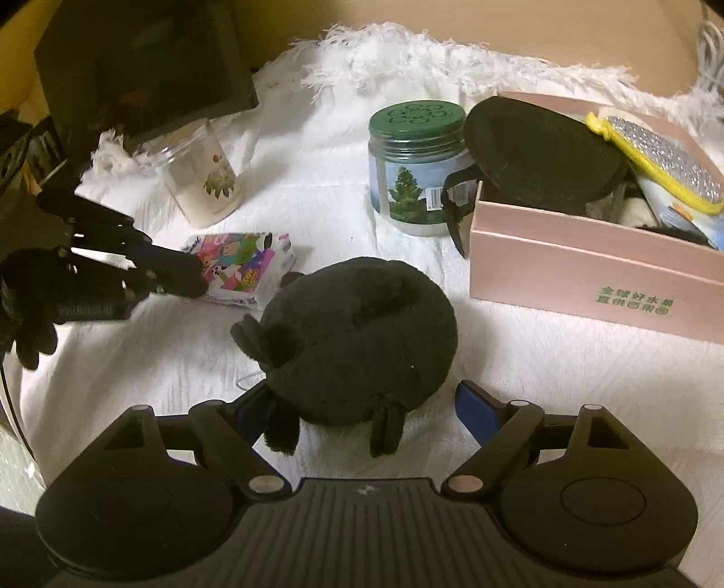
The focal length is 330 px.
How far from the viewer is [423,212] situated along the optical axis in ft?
0.68

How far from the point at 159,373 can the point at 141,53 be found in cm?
43.6

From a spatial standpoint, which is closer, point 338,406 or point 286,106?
point 338,406

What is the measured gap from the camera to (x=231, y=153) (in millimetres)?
369

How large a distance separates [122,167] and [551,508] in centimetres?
52.8

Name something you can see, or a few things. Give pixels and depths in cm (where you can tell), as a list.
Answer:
- yellow-edged scrubber [656, 158]
- white cloth [316, 189]: 29.5 cm

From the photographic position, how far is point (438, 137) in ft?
0.59

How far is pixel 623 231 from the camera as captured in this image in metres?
0.12

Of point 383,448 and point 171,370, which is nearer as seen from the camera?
point 383,448

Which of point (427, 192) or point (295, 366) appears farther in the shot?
point (427, 192)

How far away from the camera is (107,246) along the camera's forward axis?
179 millimetres

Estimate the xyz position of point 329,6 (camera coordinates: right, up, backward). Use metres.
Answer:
(-0.054, 0.348, -0.296)

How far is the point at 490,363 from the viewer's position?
159 mm

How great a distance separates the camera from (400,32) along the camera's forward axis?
10.80 inches

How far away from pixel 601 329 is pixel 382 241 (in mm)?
153

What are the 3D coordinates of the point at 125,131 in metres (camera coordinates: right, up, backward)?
(-0.430, 0.281, -0.414)

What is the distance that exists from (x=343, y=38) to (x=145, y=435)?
39.4 cm

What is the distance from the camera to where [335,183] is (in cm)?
29.3
